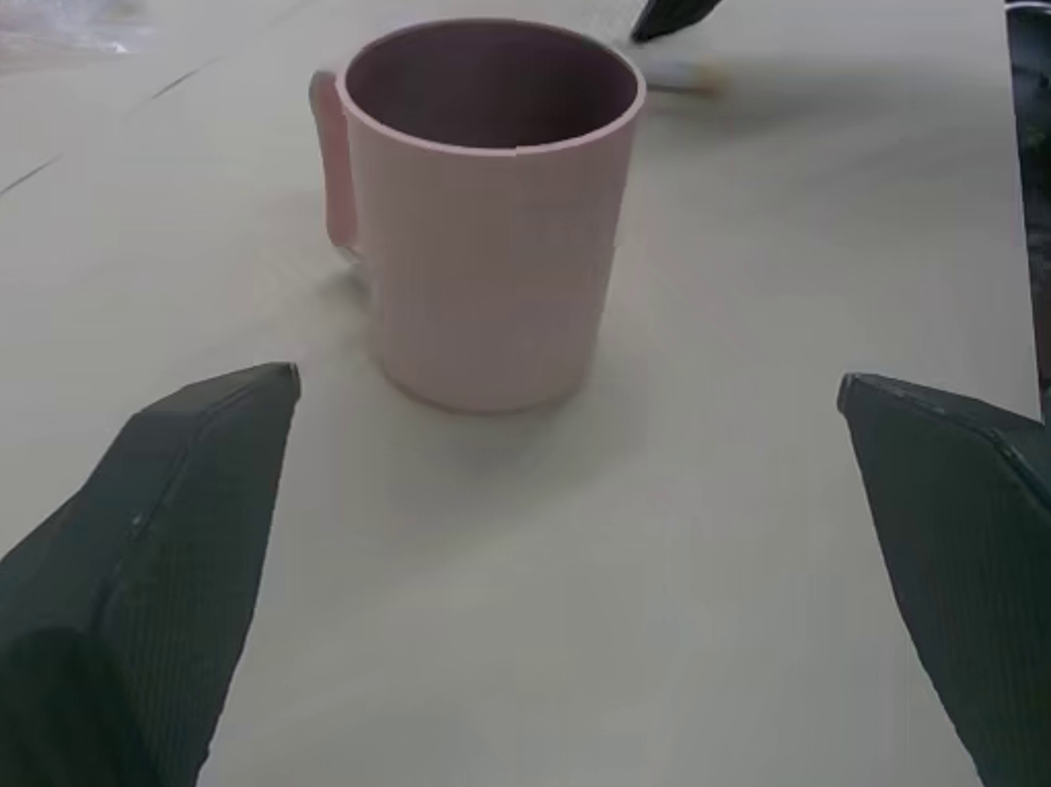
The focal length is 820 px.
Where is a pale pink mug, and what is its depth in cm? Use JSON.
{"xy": [513, 169], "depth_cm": 18.5}
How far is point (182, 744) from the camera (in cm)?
6.8
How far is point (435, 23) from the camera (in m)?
0.228
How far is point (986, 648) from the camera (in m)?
0.072
